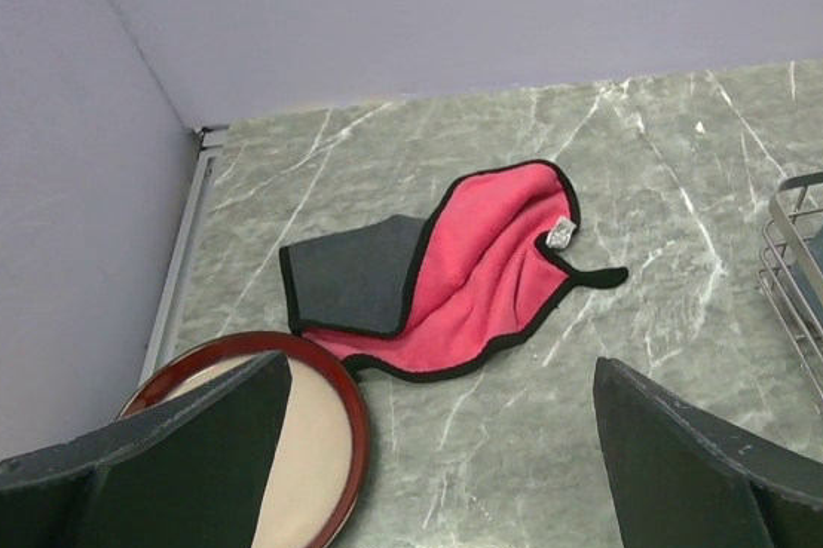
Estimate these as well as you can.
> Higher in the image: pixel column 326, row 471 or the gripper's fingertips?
The gripper's fingertips.
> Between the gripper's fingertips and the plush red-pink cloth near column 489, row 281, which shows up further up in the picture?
The plush red-pink cloth near column 489, row 281.
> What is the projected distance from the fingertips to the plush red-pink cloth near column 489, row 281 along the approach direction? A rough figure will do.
10 in.
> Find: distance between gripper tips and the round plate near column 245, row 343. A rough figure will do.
14 in.
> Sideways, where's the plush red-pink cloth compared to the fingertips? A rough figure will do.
Right by 1 in.
